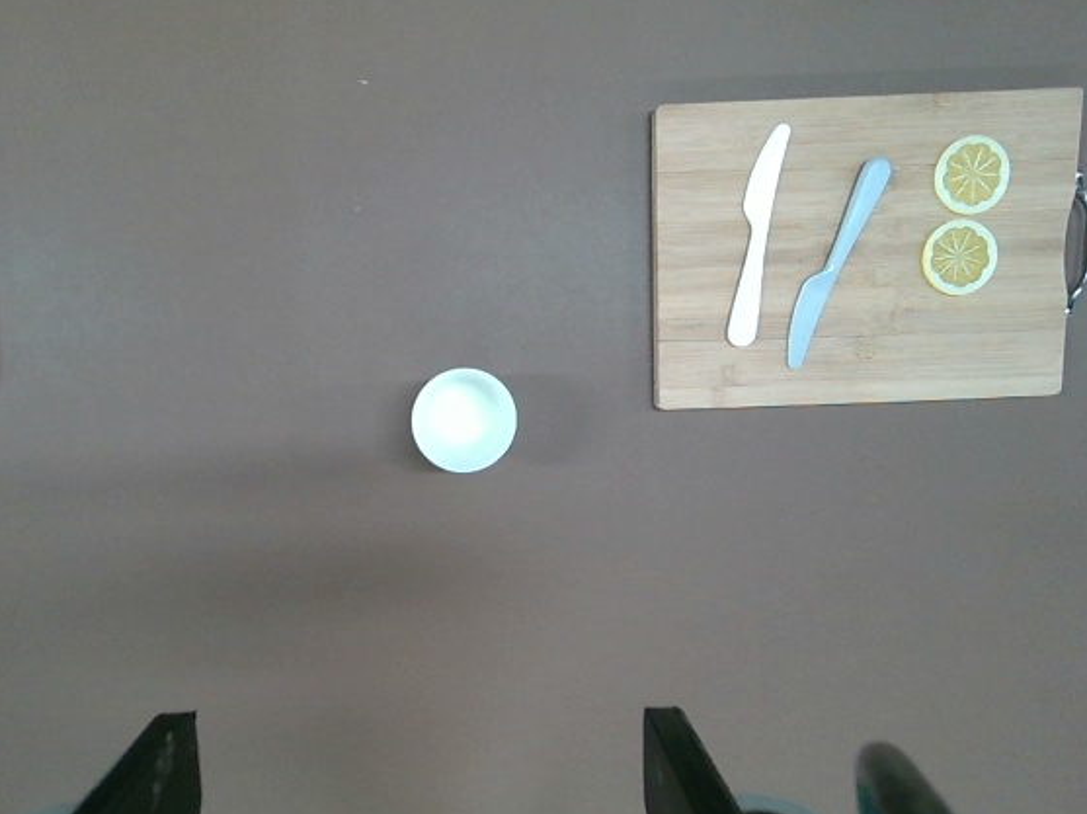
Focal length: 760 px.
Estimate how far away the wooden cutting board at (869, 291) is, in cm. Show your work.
True span ~ 23.7 cm
Opposite edges: (862, 98), (874, 401)
Span in the image = sqrt((874 - 862)**2 + (401 - 98)**2) = 303 px
Distance from the camera = focal length * true span / span in the image = 760 * 23.7 / 303 = 59.4 cm
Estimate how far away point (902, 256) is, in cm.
59.6
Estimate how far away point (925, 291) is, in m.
0.599
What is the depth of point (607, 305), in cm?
61.5
